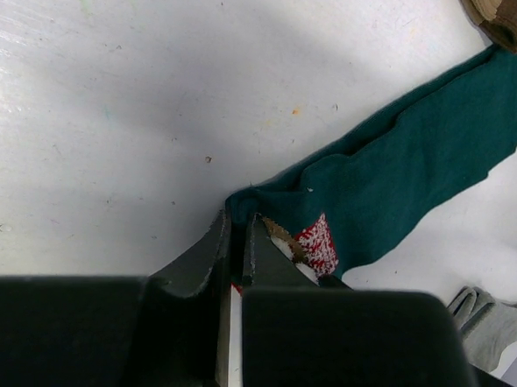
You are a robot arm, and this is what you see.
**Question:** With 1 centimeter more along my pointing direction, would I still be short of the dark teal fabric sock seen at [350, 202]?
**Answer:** Yes.

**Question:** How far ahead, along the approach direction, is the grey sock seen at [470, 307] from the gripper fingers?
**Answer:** 2.7 centimeters.

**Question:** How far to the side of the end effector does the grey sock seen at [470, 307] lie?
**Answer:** Right 20.0 centimeters.

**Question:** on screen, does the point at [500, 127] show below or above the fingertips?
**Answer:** Above.

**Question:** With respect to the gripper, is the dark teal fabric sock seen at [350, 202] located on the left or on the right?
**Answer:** Right.

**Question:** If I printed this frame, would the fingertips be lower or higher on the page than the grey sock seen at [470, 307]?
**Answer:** Higher.

